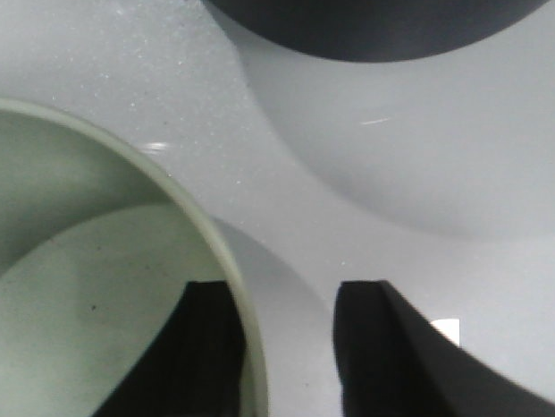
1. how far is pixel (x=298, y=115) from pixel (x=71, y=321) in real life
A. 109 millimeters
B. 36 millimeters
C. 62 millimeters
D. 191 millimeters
A. 109 millimeters
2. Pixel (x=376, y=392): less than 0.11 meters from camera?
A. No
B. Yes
B. Yes
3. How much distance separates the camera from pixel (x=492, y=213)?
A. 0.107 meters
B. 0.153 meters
B. 0.153 meters
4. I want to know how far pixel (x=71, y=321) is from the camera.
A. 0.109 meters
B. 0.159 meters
B. 0.159 meters
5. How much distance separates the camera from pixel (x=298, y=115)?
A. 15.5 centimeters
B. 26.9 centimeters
A. 15.5 centimeters
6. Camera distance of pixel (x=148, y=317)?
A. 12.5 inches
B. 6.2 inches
B. 6.2 inches
